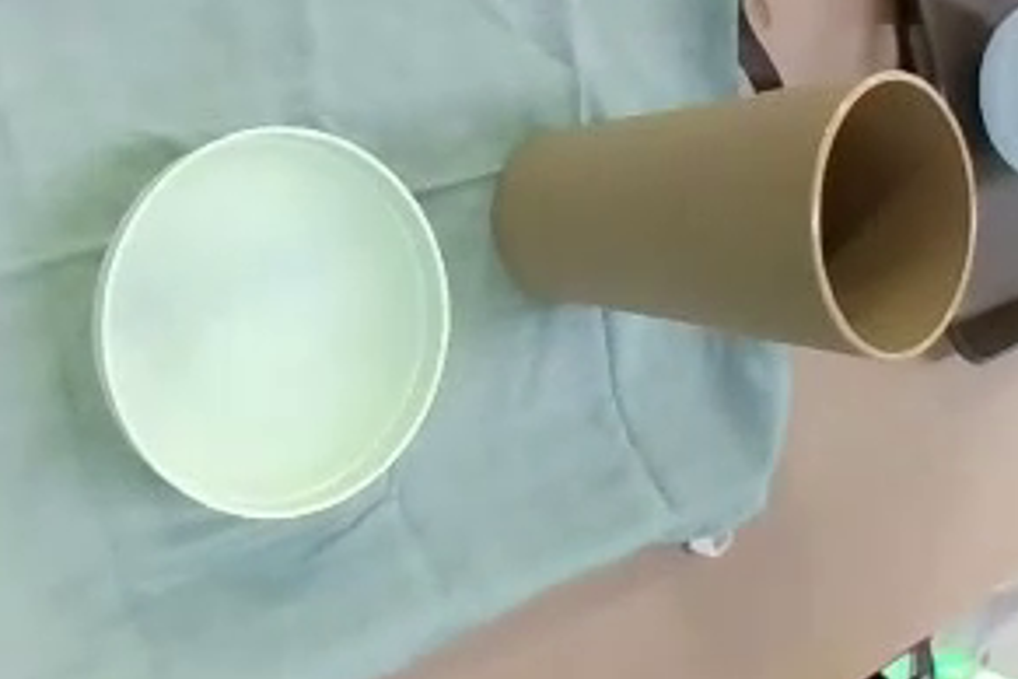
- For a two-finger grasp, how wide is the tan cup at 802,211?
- 6.9cm
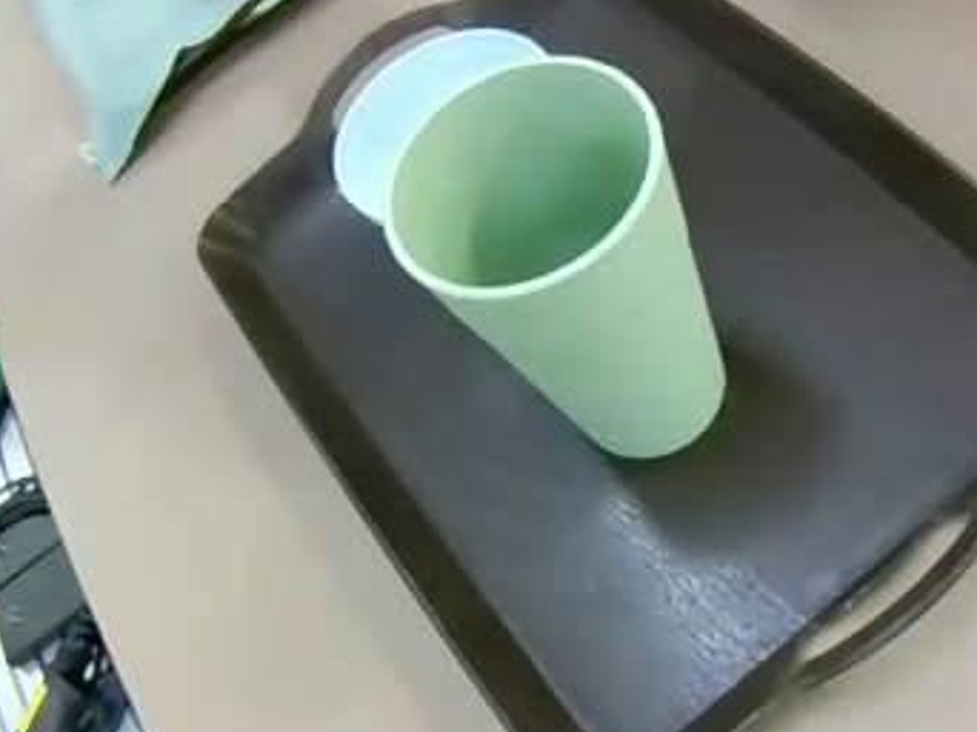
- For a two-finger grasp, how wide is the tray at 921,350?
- 28.7cm
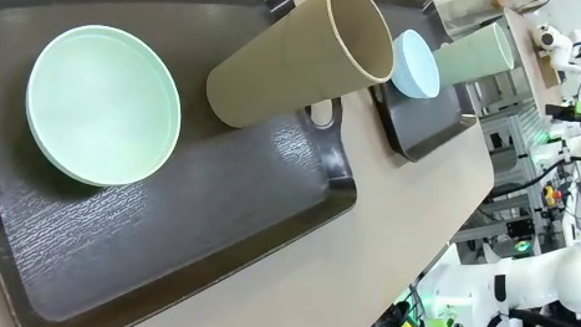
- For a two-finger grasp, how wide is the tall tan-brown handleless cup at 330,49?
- 7.6cm
